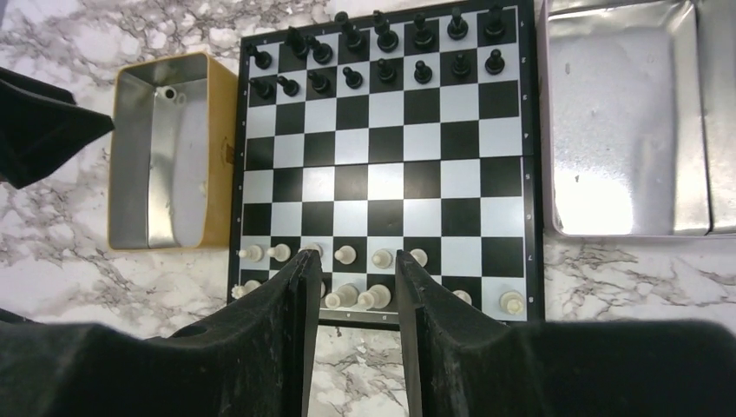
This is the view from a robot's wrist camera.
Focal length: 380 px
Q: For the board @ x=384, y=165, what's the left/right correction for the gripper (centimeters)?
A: That's 1.8cm to the right.
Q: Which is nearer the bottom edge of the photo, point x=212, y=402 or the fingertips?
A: Point x=212, y=402 is closer to the bottom edge than the fingertips.
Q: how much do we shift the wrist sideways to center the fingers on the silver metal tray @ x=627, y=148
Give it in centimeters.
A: Roughly 20.4cm to the right for the silver metal tray @ x=627, y=148.
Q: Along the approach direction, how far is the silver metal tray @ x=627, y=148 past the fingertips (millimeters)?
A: About 141mm.
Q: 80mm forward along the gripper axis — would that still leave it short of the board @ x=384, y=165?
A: Yep
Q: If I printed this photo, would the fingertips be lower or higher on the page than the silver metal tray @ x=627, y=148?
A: In the photo, the fingertips appear lower than the silver metal tray @ x=627, y=148.
